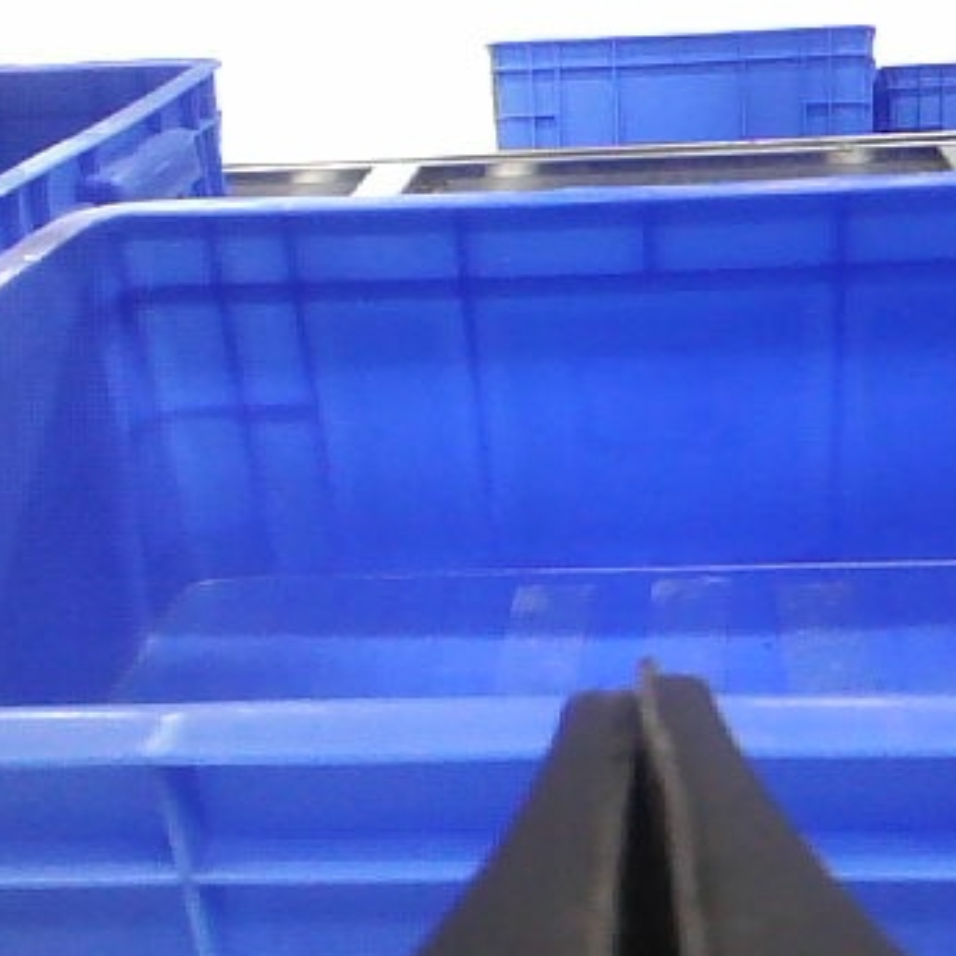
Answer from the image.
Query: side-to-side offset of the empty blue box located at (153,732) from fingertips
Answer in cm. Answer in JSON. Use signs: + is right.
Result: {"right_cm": -7}
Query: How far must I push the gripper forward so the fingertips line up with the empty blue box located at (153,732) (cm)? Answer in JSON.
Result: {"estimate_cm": 8}
